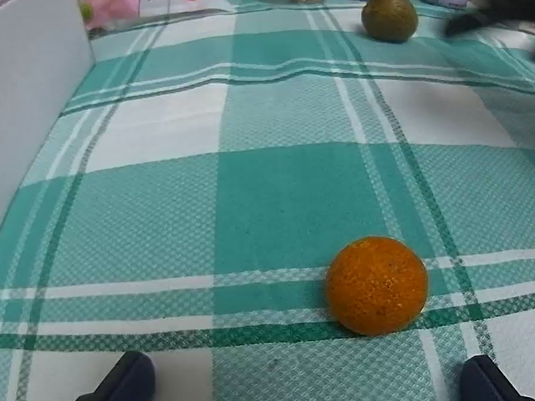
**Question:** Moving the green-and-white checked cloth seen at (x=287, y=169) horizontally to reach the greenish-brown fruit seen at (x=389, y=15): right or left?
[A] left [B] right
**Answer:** [B]

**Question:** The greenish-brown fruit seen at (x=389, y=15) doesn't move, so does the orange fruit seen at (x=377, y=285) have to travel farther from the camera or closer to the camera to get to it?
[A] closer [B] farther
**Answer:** [B]

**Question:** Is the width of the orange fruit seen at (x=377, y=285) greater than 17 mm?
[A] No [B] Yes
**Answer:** [B]

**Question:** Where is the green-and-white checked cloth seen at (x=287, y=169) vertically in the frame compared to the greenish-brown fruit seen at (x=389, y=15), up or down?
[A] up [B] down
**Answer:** [B]

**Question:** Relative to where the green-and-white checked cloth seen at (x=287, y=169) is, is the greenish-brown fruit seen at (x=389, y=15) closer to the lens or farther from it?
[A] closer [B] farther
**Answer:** [B]

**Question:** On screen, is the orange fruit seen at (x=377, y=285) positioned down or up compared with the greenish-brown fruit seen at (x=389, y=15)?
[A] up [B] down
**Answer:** [B]

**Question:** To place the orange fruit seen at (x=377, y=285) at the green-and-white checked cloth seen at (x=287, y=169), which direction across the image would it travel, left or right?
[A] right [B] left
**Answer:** [B]

